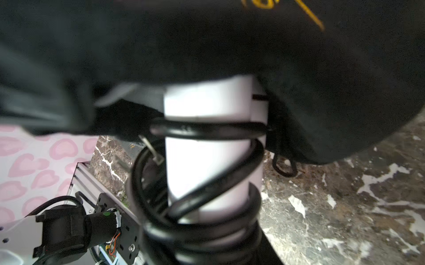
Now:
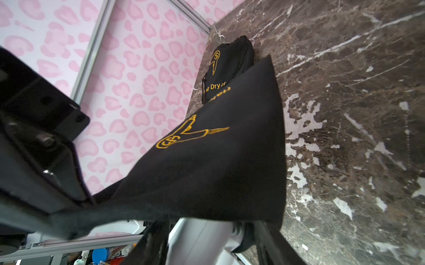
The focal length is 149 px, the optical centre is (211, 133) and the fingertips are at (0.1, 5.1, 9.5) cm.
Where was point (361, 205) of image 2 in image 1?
[313, 203]
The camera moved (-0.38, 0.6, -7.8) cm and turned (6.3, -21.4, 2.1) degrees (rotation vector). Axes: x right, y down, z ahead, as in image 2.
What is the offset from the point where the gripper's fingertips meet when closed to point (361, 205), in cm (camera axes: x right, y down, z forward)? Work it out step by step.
In image 1: (313, 203)
Lens distortion: small
With the camera's turn undone = (313, 203) rotated by (-6.3, 21.4, -2.1) degrees = (452, 259)
Disparity in x = 452 - 361 = 91 px
Pixels from centre = 452 - 211 = 241 px
Depth = (focal length * move right - pixels from centre * move ahead) / disparity = (149 * (-0.38) - 241 * (-7.8)) / 91 = (-56.62 - (-1879.8)) / 91 = 1823.18 / 91 = 20.0 cm
Right of the camera ≈ 20.2 cm
Down from the camera ≈ 9.2 cm
From the fingertips = (right, down, depth) - fingertips = (20.2, 9.2, 20.0) - (0.1, 5.1, 9.5) = (20.1, 4.1, 10.5) cm
Between the fingers? no
